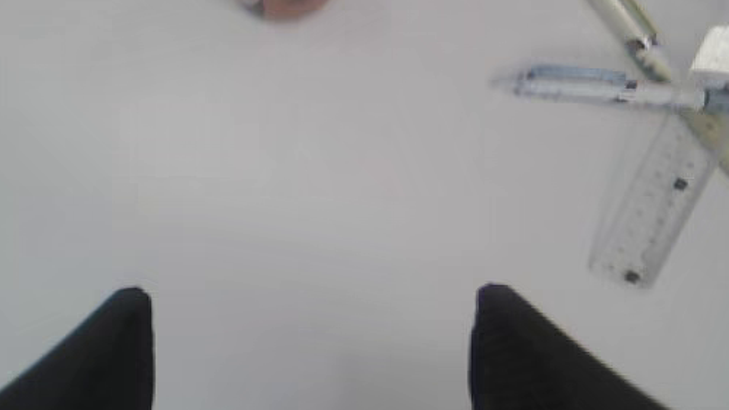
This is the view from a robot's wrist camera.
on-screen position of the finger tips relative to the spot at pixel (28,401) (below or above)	Above.
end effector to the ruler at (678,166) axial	21.6 cm.
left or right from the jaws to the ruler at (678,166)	Right.
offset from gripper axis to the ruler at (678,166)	Right by 17.6 cm / down by 5.8 cm.
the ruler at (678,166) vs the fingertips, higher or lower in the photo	Higher.
